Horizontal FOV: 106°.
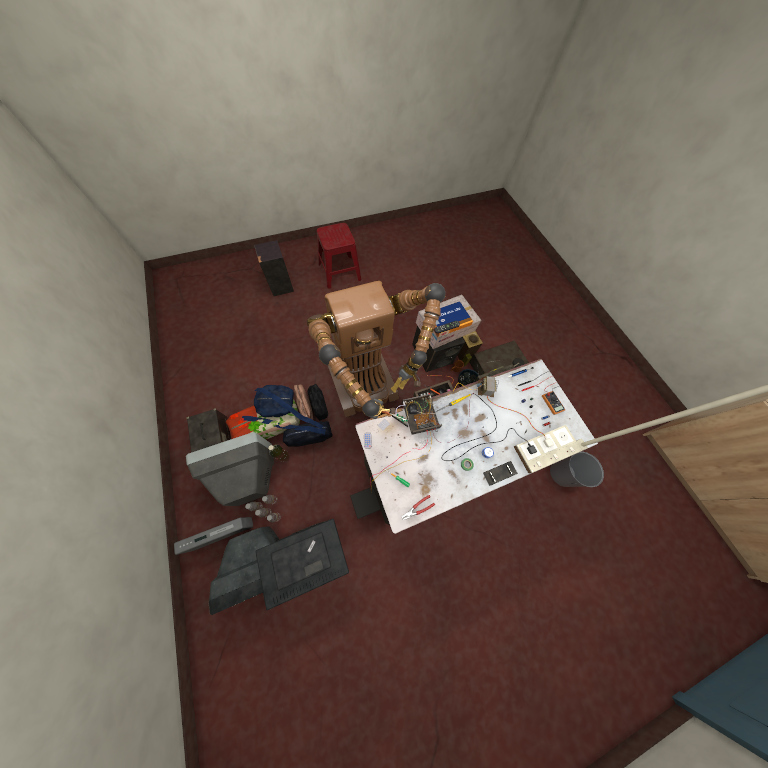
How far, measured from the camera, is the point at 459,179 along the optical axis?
3210 millimetres

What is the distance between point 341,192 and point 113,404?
2.62 metres

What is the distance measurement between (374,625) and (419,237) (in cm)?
350.4

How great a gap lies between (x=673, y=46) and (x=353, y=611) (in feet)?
13.80

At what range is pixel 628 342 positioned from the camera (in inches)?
106.58

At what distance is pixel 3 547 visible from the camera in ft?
3.35

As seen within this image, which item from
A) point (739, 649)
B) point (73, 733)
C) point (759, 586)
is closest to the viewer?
point (73, 733)

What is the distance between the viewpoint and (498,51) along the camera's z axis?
232.3 centimetres

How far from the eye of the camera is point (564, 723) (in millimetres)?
1667

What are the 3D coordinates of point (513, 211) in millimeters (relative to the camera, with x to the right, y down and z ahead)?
(1577, -2101, 3495)

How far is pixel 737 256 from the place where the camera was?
1.90 metres

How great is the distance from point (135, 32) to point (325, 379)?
91.23 inches

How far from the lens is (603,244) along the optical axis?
2.65m

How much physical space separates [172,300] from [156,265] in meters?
0.46

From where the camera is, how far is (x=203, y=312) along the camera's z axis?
2663 mm

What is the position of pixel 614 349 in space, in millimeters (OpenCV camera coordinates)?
(2219, -332, 2762)

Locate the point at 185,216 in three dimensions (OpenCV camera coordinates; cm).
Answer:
(-175.6, -148.2, 253.8)

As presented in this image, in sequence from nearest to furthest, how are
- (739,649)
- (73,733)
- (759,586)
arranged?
1. (73,733)
2. (739,649)
3. (759,586)

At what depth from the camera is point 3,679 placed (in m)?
0.92

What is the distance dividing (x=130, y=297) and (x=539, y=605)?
378.5 centimetres

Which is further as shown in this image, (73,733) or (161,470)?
(161,470)

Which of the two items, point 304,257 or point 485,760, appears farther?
point 304,257

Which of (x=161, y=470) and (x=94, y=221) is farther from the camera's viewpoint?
(x=94, y=221)
